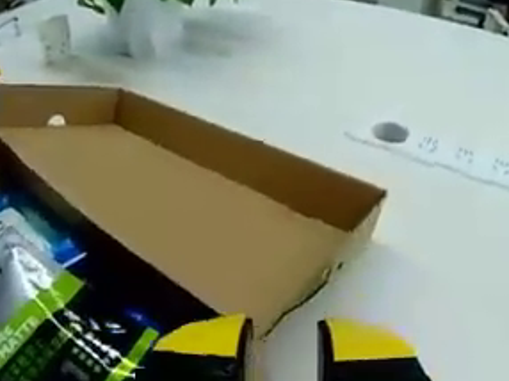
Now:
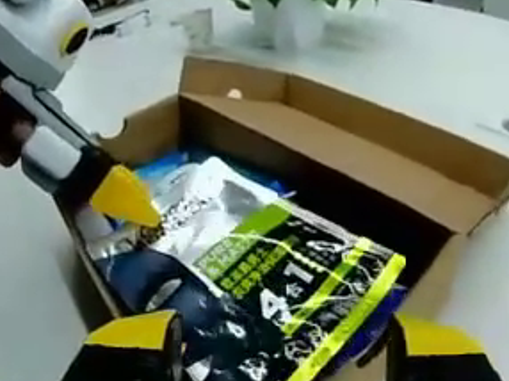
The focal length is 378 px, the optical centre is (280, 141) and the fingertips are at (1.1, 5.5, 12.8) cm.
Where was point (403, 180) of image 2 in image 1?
[237, 219]
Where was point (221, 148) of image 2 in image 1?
[34, 192]
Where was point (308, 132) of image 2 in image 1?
[127, 168]
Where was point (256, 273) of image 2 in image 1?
[33, 369]
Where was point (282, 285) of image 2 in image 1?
out of view
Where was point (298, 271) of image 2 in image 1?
[74, 369]
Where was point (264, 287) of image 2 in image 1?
out of view
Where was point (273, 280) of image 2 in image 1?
[50, 379]
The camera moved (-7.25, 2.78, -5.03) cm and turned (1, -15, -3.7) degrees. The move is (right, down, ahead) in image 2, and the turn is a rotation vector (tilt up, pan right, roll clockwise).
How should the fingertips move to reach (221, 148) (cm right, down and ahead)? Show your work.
Same point in image 1: (34, 192)
Lens distortion: too large to triangulate
Estimated depth ≈ 33.2 cm
Right of the camera = (x − centre x) × depth ÷ focal length = (221 − 280) × 33.2 ÷ 378 = -5.2 cm
Down from the camera = (y − centre y) × depth ÷ focal length = (148 − 141) × 33.2 ÷ 378 = 0.6 cm
From the fingertips = (right, down, depth) − fingertips = (-5.2, 0.6, 33.2) − (1.1, 5.5, 12.8) = (-6.3, -4.9, 20.4) cm
Between the fingers? no
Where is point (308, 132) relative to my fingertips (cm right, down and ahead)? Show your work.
Same point in image 1: (127, 168)
Lens distortion: too large to triangulate
Estimated depth ≈ 34.1 cm
Right of the camera = (x − centre x) × depth ÷ focal length = (308 − 280) × 34.1 ÷ 378 = 2.5 cm
Down from the camera = (y − centre y) × depth ÷ focal length = (132 − 141) × 34.1 ÷ 378 = -0.8 cm
From the fingertips = (right, down, depth) − fingertips = (2.5, -0.8, 34.1) − (1.1, 5.5, 12.8) = (1.4, -6.3, 21.3) cm
Between the fingers? no
